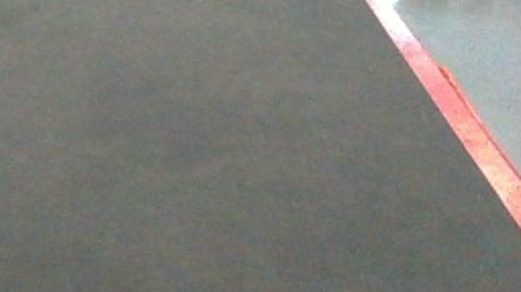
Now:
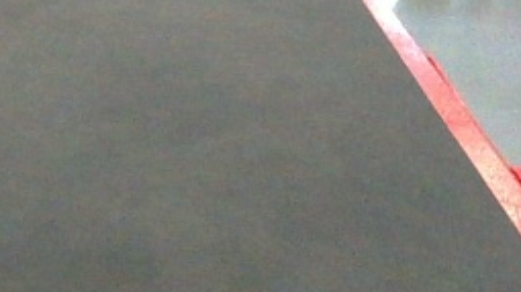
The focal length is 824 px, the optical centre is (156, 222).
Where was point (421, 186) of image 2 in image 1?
[439, 216]
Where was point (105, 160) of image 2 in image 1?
[97, 186]
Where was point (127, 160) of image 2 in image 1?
[121, 186]
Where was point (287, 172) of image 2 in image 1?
[293, 200]
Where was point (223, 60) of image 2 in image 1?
[224, 72]
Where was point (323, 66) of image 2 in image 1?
[330, 79]
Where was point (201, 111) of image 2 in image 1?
[200, 129]
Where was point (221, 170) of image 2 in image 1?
[223, 197]
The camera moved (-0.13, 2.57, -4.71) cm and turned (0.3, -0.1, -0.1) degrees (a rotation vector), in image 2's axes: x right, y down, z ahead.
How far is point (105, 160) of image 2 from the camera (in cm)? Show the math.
Same point in image 1: (97, 186)
Lens distortion: small
Without the rotation = (97, 186) rotated by (-0.3, 0.1, 0.1) degrees = (99, 190)
Disparity in y = 190 - 160 = 30 px
Pixels from centre = 190 - 222 = -32 px
Depth = (focal length × move down - pixels from centre × move ahead) / disparity = (824 × 2.57 - (-32) × (-4.71)) / 30 = (2117.68 - 150.72) / 30 = 1966.96 / 30 = 65.6 cm
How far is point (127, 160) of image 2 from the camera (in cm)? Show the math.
Same point in image 1: (121, 186)
Lens distortion: small
Without the rotation = (121, 186) rotated by (-0.3, 0.1, 0.1) degrees = (123, 190)
Disparity in y = 190 - 160 = 30 px
Pixels from centre = 190 - 222 = -32 px
Depth = (focal length × move down - pixels from centre × move ahead) / disparity = (824 × 2.57 - (-32) × (-4.71)) / 30 = (2117.68 - 150.72) / 30 = 1966.96 / 30 = 65.6 cm
